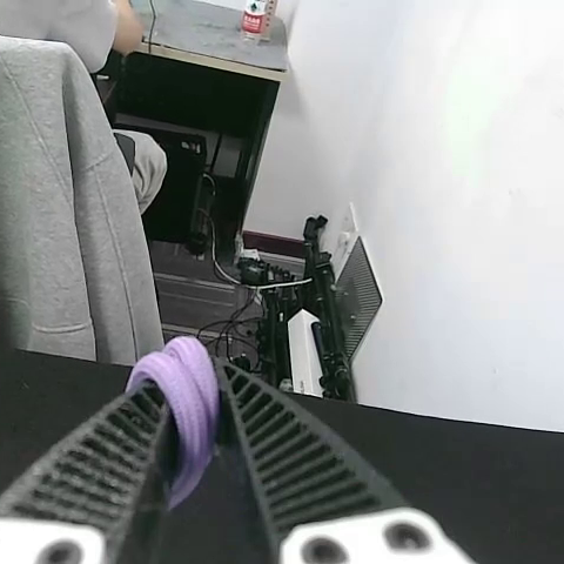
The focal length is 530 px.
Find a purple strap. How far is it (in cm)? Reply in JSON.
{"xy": [182, 404], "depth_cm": 11.7}
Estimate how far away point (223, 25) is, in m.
1.695
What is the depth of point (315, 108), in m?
1.731
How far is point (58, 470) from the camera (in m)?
0.095
